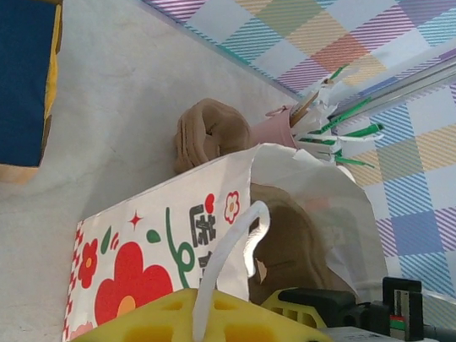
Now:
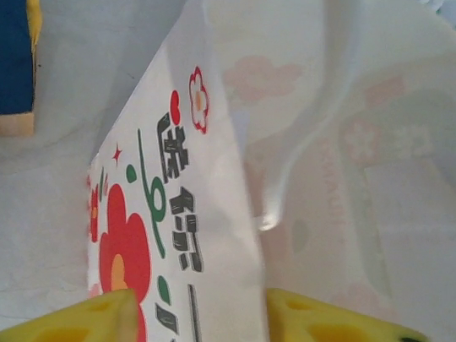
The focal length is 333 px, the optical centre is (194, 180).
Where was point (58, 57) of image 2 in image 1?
[57, 123]
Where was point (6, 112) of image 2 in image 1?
[15, 163]
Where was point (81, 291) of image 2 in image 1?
[36, 332]
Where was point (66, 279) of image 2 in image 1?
[25, 318]
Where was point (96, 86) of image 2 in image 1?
[84, 152]
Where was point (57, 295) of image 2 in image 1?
[13, 334]
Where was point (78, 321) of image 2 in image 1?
on the gripper
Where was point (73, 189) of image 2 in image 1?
[47, 236]
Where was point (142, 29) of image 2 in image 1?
[128, 114]
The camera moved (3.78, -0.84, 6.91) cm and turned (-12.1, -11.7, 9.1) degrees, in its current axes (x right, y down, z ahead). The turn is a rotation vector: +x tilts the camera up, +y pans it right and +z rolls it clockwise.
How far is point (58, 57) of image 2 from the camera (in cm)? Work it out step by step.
In image 1: (57, 123)
Lens distortion: small
Corrected for the turn = (57, 123) rotated by (12.1, 11.7, -9.1) degrees = (114, 71)
Disparity in x = 114 - 58 = 56 px
Pixels from centre = 114 - 194 = -80 px
Depth = (focal length * move right - pixels from centre * move ahead) / disparity = (333 * 3.78 - (-80) * 6.91) / 56 = (1258.74 - (-552.8)) / 56 = 1811.54 / 56 = 32.3 cm
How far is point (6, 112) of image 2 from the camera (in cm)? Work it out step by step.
In image 1: (15, 163)
Lens distortion: small
Corrected for the turn = (15, 163) rotated by (12.1, 11.7, -9.1) degrees = (86, 117)
Disparity in x = 86 - 6 = 80 px
Pixels from centre = 86 - 194 = -108 px
Depth = (focal length * move right - pixels from centre * move ahead) / disparity = (333 * 3.78 - (-108) * 6.91) / 80 = (1258.74 - (-746.28)) / 80 = 2005.02 / 80 = 25.1 cm
